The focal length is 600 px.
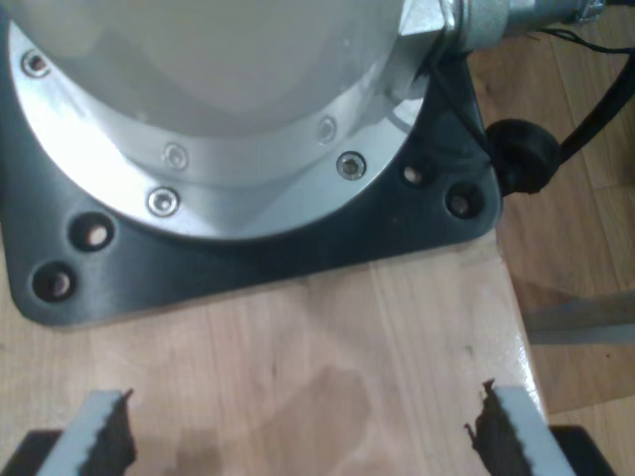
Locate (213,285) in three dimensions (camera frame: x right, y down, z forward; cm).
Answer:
(-3.1, 1.2, 17.7)

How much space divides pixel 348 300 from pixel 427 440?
47 mm

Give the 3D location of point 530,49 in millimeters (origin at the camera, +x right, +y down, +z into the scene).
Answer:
(358, -328, 1034)

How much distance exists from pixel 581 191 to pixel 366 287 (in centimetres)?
89.4

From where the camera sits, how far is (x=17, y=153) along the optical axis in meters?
0.177

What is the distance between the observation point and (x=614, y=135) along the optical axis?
39.33 inches

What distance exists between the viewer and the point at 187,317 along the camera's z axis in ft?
0.590

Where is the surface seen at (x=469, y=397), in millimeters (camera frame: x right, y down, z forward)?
(46, 47, 183)

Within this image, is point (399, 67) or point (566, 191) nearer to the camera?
point (399, 67)

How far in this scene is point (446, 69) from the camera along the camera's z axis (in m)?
0.191

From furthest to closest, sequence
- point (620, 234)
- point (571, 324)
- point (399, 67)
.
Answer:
1. point (620, 234)
2. point (571, 324)
3. point (399, 67)

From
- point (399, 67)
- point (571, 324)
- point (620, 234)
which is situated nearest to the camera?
point (399, 67)

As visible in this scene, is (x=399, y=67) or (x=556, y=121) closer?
(x=399, y=67)

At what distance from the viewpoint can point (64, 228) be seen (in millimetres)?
175

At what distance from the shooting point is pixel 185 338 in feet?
0.587

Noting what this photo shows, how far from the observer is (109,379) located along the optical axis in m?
0.175

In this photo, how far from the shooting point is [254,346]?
0.180 m

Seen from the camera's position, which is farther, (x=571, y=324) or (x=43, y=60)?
(x=571, y=324)

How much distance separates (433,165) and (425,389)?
68 millimetres

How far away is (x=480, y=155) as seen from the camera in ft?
0.618

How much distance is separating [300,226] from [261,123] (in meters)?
0.049

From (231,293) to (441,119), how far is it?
3.31 inches

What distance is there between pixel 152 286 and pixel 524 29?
0.125 meters
